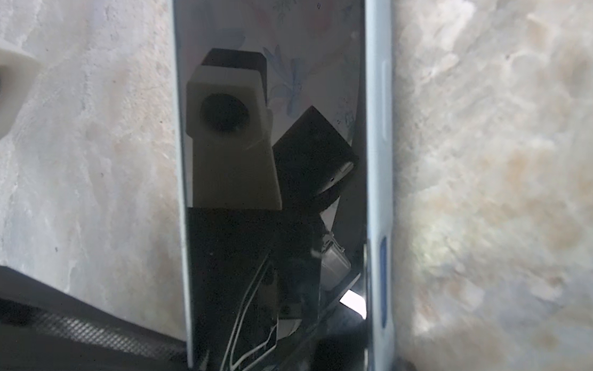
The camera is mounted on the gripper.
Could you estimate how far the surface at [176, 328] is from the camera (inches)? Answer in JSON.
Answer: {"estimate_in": 6}
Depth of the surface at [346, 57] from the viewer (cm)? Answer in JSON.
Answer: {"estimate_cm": 8}
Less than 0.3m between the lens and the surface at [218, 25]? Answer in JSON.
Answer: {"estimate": true}
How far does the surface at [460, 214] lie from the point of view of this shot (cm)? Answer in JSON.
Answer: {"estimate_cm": 8}
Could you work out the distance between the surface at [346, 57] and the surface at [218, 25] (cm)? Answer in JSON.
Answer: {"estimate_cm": 4}
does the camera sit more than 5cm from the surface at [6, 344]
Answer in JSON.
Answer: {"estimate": true}
